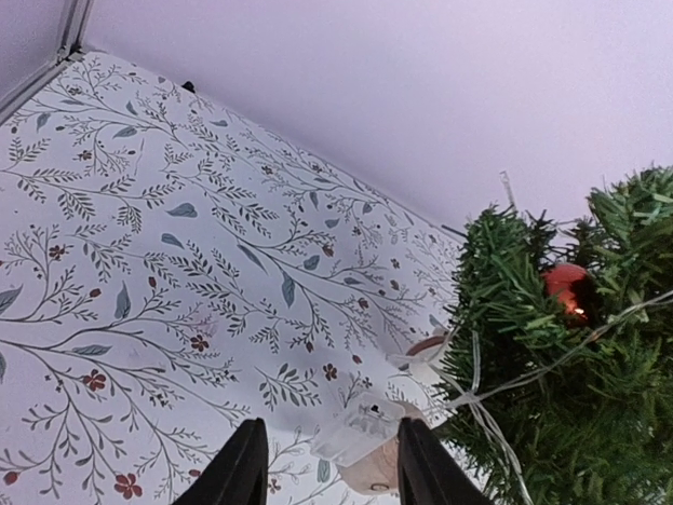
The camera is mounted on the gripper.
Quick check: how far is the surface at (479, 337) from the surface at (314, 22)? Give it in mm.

419 millimeters

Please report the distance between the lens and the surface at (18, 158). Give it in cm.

24.2 centimeters

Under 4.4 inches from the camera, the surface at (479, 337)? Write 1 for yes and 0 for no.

0

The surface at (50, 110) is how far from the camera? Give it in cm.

28.6 centimeters

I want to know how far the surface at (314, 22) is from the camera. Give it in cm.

40.6 centimeters

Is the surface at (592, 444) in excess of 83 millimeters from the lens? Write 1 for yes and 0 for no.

1

